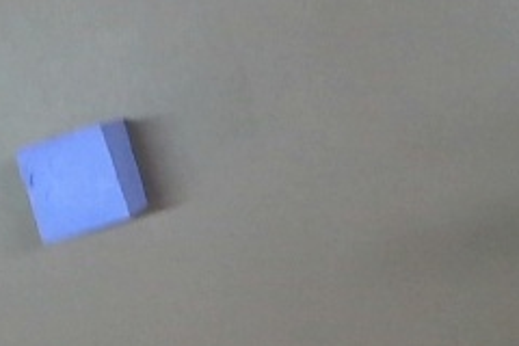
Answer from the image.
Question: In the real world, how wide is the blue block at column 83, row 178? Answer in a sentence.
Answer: To grasp the blue block at column 83, row 178, the gripper must open about 7.2 centimetres.

